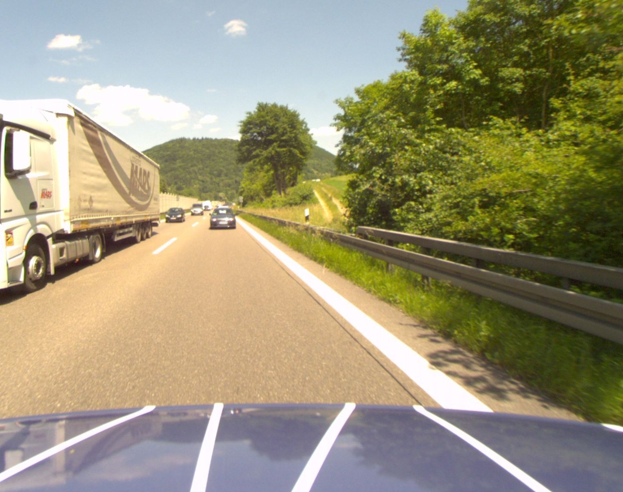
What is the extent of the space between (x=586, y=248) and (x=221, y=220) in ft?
71.5

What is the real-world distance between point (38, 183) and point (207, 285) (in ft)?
13.0

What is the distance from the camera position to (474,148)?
310 inches

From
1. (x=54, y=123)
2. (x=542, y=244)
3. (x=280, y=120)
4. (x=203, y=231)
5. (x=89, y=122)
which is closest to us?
(x=542, y=244)

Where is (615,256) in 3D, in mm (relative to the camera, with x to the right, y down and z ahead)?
(3024, 65, 4965)

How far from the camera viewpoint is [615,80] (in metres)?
13.4

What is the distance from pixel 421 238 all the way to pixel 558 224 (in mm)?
3615

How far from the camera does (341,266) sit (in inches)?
351

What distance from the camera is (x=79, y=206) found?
8.45 m

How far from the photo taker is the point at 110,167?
1102 cm

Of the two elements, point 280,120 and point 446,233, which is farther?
point 280,120

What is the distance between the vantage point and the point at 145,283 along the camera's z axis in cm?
804

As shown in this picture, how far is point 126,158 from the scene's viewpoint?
42.5 feet

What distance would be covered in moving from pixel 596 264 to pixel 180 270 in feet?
25.8

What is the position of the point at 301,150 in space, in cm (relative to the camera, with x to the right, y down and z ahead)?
(-199, -1367, 5567)

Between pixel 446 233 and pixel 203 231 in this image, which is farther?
pixel 203 231

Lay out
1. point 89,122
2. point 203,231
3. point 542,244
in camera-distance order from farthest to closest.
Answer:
point 203,231 → point 89,122 → point 542,244

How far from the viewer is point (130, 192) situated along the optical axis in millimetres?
13610

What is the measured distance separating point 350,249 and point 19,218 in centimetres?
706

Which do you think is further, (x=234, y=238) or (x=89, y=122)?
(x=234, y=238)

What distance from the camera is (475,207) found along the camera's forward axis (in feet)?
24.2

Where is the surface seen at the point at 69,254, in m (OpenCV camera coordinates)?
(-5.52, 0.25, 7.90)

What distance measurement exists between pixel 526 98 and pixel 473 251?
1011cm
